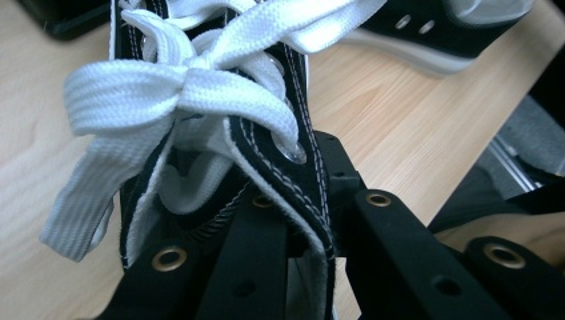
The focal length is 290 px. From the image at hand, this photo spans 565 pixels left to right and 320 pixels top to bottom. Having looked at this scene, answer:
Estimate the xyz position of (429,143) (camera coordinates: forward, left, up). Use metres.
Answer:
(0.281, -0.143, 0.016)

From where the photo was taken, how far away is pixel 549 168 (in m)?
1.186

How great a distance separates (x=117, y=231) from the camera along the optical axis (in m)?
0.192

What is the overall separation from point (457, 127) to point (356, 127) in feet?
0.389

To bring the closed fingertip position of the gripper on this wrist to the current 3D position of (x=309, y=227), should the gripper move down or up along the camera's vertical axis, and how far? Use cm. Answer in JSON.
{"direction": "down", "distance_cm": 2.2}

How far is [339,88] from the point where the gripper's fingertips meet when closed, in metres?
0.178

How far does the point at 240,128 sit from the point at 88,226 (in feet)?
0.245

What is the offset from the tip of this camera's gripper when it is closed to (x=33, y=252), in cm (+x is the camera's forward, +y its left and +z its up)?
(6.9, 15.8, -6.2)

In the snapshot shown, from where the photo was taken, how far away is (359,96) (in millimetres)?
272

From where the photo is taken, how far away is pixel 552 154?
1213 mm

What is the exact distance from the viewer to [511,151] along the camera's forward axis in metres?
1.156

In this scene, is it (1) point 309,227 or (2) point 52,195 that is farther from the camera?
(2) point 52,195

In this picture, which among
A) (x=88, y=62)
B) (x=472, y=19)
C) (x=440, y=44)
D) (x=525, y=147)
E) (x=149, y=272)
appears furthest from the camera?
(x=525, y=147)

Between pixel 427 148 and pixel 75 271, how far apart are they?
0.298m

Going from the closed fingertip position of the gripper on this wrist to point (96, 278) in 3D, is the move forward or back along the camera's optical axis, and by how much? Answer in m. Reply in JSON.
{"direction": "forward", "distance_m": 0.074}

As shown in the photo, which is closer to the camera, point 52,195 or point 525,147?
point 52,195

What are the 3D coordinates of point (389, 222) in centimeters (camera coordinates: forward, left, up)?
(6.9, -2.6, -1.5)

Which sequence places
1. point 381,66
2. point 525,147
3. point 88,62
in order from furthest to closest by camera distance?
1. point 525,147
2. point 381,66
3. point 88,62

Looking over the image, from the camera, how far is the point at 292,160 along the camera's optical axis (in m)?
0.081

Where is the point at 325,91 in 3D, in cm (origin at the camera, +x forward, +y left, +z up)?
(26.4, -3.9, 6.3)

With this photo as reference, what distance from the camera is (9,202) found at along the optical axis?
0.180m

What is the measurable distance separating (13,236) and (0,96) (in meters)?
0.094

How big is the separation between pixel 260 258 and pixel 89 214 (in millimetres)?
74

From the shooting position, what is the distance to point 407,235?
6.4cm

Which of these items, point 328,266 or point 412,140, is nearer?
point 328,266

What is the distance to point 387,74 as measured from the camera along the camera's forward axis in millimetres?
289
